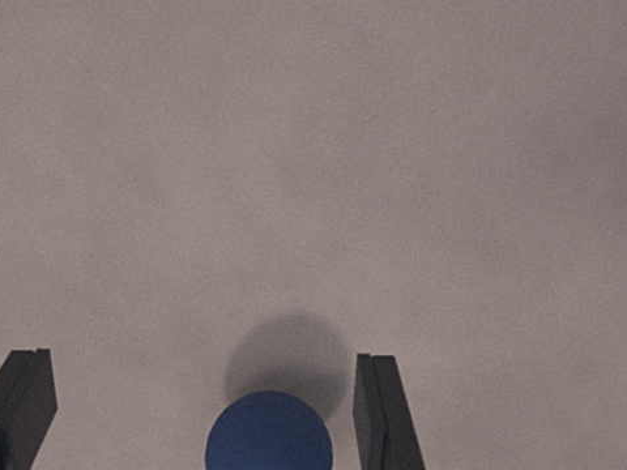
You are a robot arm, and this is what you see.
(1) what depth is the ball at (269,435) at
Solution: Roughly 19.8cm.
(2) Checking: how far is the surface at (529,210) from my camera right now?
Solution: 20.9cm.
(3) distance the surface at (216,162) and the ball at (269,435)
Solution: roughly 8.0cm
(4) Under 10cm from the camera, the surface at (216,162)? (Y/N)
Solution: N
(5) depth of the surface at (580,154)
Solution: The surface at (580,154) sits about 20.3cm away.
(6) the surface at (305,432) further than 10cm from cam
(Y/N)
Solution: Y
